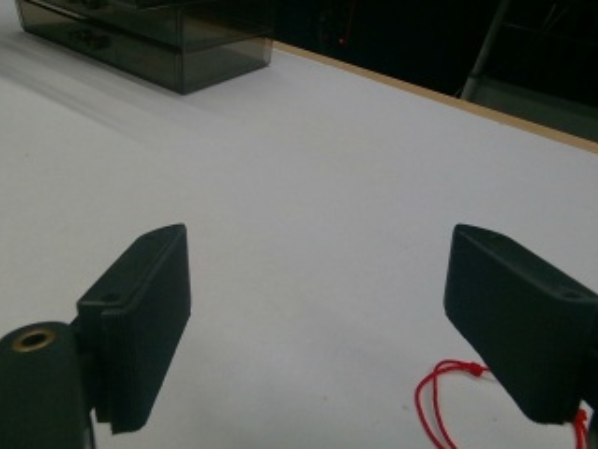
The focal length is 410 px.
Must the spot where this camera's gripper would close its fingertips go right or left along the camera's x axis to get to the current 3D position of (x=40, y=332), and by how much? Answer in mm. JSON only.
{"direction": "left", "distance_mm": 45}

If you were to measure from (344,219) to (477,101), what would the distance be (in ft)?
5.13

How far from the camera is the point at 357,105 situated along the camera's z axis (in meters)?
0.39

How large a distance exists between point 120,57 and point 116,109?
3.30 inches

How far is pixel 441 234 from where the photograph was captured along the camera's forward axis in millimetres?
243

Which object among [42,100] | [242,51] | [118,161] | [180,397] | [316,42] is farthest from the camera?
[316,42]

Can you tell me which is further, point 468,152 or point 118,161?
point 468,152

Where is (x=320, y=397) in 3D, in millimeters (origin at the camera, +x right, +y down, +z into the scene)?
(8, 63, 148)

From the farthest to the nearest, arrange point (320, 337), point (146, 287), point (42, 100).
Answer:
1. point (42, 100)
2. point (320, 337)
3. point (146, 287)

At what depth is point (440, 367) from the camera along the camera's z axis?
167 mm

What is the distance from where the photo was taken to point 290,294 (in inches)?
7.32

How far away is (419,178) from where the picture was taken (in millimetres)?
295

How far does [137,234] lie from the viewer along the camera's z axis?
0.20 m

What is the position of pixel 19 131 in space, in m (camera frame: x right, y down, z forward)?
(-0.185, -0.061, 0.261)

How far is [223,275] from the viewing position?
0.19 m

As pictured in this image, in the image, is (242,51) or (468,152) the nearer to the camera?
(468,152)

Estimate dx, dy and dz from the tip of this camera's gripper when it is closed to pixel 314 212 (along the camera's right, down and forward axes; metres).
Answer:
(0.005, -0.014, 0.128)

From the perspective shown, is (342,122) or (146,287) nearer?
(146,287)

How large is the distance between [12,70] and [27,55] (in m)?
0.04

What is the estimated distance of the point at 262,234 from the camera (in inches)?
8.53

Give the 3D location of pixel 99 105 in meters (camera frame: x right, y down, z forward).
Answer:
(-0.154, -0.092, 0.308)

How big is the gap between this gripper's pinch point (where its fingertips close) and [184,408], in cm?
7.5

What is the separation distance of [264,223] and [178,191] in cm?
5.6

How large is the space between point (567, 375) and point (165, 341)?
74 mm

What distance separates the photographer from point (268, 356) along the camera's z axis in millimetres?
159

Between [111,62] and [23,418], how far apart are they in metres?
0.40

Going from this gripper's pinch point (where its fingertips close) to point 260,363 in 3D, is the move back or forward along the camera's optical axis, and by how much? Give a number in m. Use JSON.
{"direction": "forward", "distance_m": 0.042}
